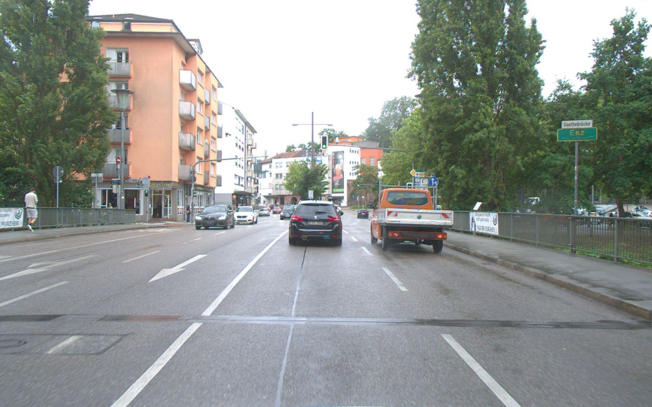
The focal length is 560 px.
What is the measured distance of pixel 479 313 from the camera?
762 centimetres

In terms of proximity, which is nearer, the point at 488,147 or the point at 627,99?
the point at 488,147

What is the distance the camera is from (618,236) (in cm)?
1298

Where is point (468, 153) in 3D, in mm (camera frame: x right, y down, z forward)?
(9675, -3238, 37879)

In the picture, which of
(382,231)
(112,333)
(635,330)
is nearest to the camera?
(112,333)

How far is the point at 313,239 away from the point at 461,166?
19.6 metres

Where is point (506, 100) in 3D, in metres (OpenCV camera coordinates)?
(12.17, -6.61, 37.48)

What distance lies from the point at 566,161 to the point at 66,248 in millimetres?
32519

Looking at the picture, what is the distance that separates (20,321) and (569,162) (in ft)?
130

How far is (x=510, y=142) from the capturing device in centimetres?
3691

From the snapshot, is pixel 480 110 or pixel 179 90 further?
pixel 179 90

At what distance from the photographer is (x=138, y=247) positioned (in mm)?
16443

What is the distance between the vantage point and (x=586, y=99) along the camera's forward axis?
40.7 metres

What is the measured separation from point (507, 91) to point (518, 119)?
201 cm

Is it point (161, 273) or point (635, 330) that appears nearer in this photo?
point (635, 330)

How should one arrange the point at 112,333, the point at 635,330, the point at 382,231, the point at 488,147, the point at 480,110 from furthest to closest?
the point at 488,147, the point at 480,110, the point at 382,231, the point at 635,330, the point at 112,333

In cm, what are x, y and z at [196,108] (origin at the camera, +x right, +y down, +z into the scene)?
(-1302, -903, 5598)

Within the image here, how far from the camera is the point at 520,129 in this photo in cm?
4120

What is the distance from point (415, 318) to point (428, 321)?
20cm

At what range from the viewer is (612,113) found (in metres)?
38.6

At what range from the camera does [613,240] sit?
13.2m

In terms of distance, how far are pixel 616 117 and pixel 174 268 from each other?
36.2 m

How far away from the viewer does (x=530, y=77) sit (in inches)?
1501
